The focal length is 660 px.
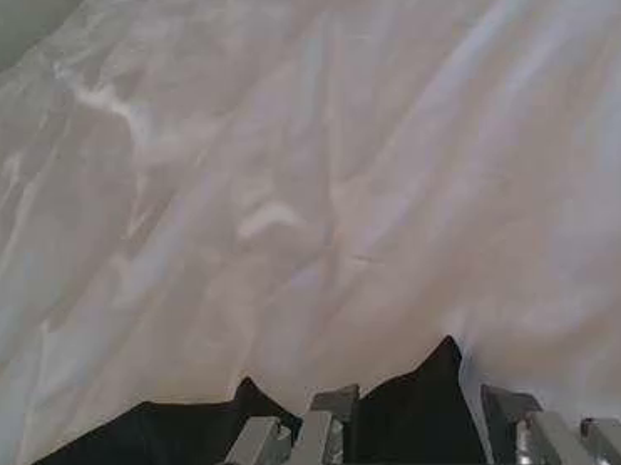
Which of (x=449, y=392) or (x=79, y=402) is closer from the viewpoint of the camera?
(x=449, y=392)

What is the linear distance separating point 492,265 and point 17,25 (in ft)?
11.120

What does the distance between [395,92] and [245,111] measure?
0.134 metres

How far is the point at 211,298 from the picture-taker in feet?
1.218

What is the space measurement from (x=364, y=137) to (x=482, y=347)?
6.52 inches

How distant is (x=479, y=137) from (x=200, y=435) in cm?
19.0

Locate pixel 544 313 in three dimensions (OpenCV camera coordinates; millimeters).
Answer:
(85, 29, 228)

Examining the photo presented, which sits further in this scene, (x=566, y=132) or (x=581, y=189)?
(x=566, y=132)

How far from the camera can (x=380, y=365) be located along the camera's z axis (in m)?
0.268

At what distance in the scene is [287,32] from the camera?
544mm

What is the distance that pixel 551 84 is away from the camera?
299 millimetres

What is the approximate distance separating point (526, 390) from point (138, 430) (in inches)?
7.81

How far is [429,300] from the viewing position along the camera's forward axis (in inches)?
10.72

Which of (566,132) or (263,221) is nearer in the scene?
(566,132)

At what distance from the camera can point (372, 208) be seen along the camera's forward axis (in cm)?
33.3

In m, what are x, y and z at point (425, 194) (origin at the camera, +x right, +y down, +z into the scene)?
(0.056, -0.018, 0.312)

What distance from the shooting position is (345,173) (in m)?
0.365

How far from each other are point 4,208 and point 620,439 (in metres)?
0.667

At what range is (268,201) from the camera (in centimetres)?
39.4

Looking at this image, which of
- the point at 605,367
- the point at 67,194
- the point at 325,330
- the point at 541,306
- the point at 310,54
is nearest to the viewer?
the point at 605,367

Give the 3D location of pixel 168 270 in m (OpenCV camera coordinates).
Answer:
(-0.086, 0.023, 0.414)

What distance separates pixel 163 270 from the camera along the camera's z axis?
417 mm

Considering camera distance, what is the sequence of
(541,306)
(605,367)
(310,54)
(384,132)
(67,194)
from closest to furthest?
(605,367), (541,306), (384,132), (310,54), (67,194)
